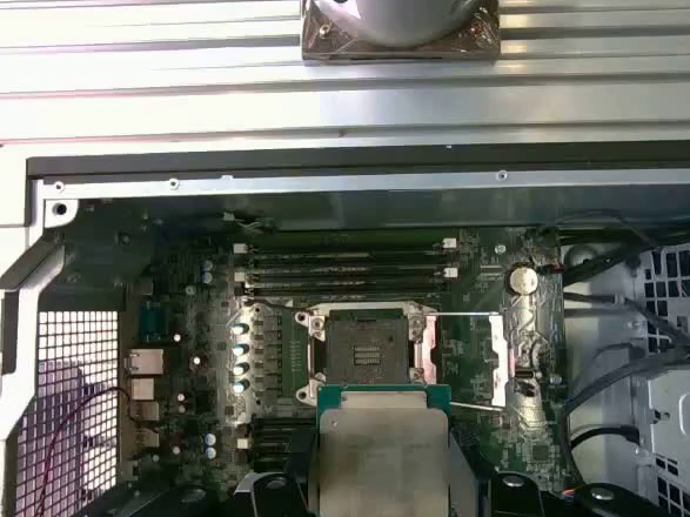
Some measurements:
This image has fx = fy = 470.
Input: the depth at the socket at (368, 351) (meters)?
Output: 0.33 meters
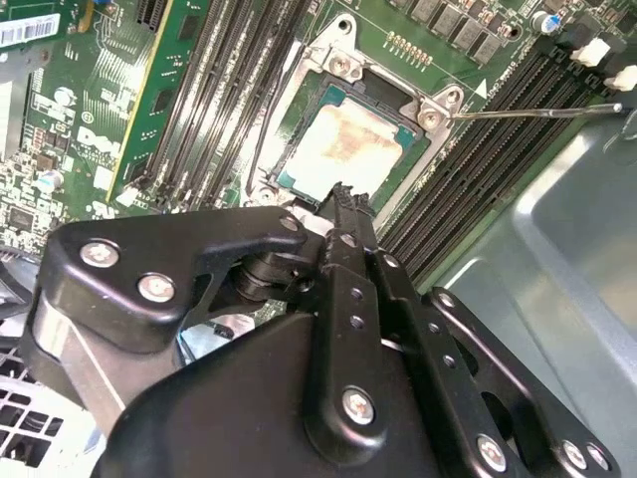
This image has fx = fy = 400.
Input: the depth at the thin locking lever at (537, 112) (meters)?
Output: 0.13 meters
